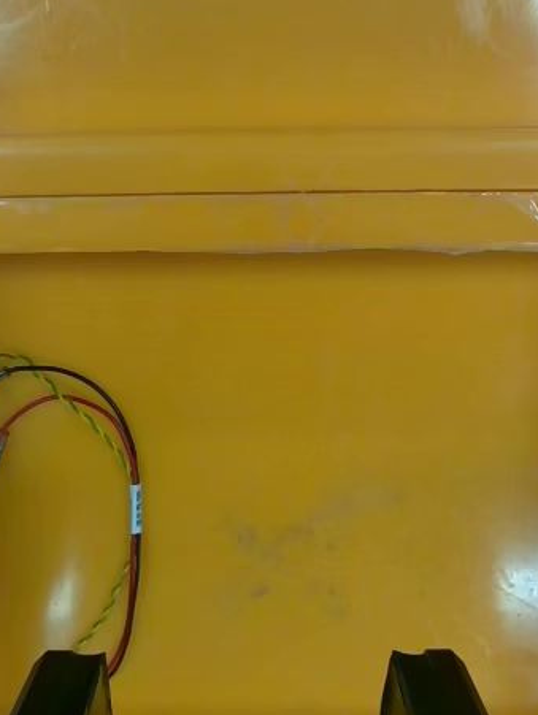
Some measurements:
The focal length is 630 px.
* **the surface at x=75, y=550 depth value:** 28 cm
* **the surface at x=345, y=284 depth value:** 24 cm
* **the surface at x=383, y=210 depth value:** 17 cm
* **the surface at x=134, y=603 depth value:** 28 cm
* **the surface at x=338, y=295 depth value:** 24 cm
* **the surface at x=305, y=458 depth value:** 26 cm
